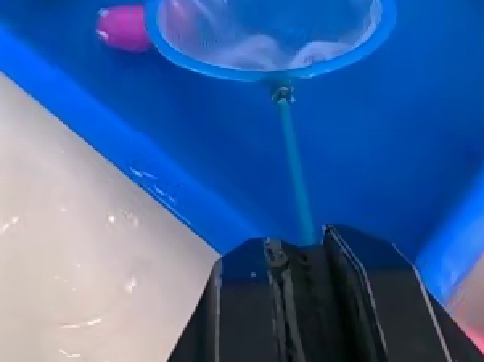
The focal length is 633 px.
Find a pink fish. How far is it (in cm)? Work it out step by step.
Position in the image: (122, 26)
Opposite edges: (123, 5), (123, 50)
Span in the image = 50 - 5 = 45 px
Physical span ≈ 1.6 cm
Distance = focal length × physical span / span in the image = 633 × 1.6 / 45 = 22.5 cm
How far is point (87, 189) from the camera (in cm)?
23.7
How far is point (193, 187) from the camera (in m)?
0.171
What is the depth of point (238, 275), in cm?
7.5
